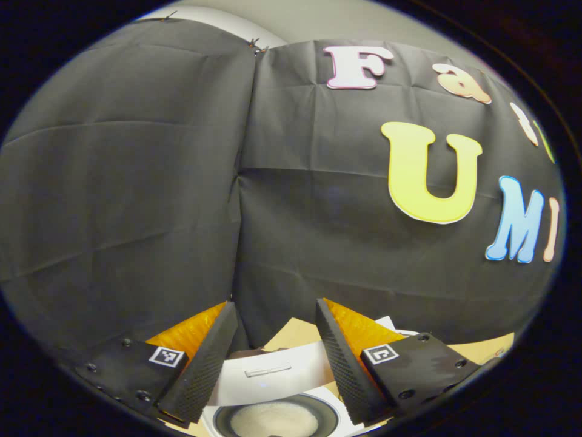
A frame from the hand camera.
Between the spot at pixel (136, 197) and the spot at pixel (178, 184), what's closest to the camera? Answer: the spot at pixel (136, 197)
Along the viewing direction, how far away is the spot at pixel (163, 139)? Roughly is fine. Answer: 0.43 meters
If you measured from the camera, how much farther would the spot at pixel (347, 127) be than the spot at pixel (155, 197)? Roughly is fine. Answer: 0.09 meters
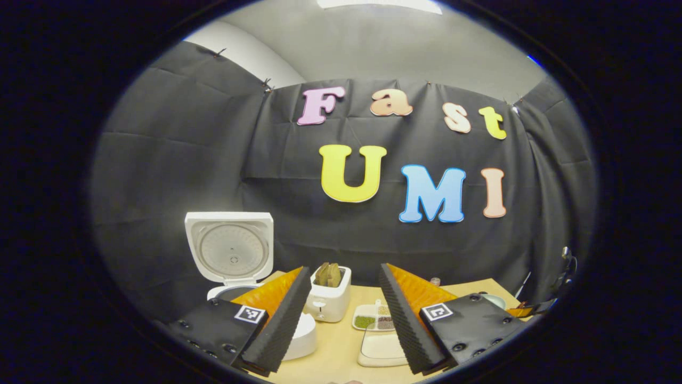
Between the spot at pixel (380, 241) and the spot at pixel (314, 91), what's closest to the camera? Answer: the spot at pixel (380, 241)
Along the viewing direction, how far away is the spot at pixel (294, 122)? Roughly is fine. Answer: 0.99 meters
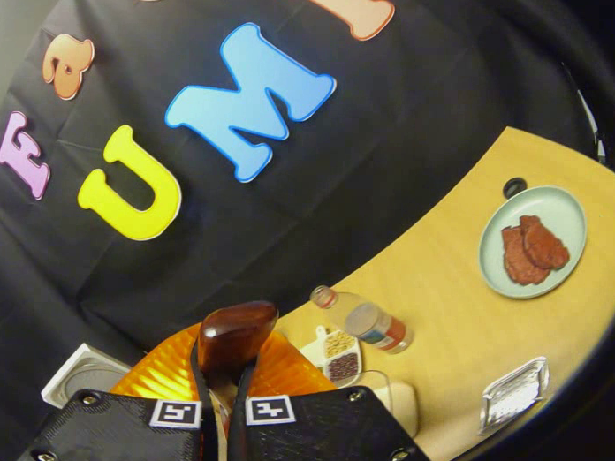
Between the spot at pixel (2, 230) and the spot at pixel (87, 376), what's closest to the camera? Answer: the spot at pixel (87, 376)
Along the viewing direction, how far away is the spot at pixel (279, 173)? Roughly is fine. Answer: 0.66 meters
